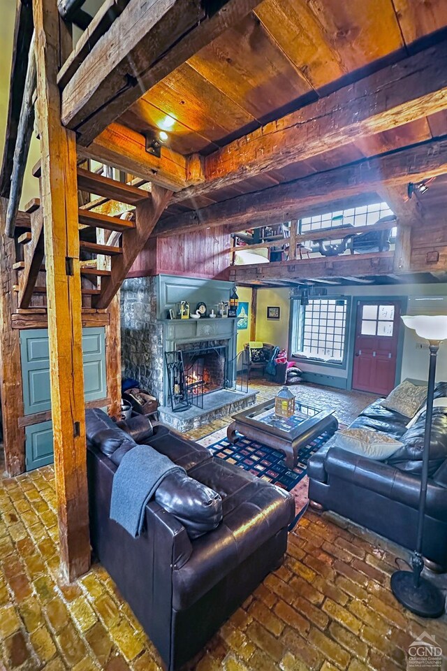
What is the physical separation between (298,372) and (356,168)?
5727 mm

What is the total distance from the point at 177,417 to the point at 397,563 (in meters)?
2.97

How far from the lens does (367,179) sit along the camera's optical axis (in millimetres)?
2049

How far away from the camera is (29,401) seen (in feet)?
10.2

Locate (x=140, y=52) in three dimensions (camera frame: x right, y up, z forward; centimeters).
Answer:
(-29, 98, 99)

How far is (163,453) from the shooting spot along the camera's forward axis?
2.65 meters

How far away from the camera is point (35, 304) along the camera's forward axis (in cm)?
331

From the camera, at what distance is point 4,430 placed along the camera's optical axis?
2.99 m

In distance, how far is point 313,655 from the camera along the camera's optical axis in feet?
4.91

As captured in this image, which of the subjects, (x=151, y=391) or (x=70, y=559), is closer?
(x=70, y=559)

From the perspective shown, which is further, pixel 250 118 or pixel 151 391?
pixel 151 391

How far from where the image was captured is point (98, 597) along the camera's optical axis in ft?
5.84

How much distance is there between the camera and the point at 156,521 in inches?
54.5

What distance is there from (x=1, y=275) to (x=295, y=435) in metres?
3.57

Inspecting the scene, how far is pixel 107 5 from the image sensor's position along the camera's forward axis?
1071 millimetres

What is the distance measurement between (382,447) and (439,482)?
0.41m

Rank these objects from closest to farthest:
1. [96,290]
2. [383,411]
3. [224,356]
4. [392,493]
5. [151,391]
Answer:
[392,493] < [96,290] < [383,411] < [151,391] < [224,356]

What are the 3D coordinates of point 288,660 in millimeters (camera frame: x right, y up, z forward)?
(332, -1673, 1467)

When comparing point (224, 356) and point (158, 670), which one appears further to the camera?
point (224, 356)

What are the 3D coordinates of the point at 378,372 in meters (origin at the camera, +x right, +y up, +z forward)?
(3.42, -0.82, 6.27)

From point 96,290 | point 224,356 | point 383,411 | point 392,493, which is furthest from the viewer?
point 224,356

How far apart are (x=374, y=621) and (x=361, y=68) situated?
115 inches

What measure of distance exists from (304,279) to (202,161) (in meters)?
3.96
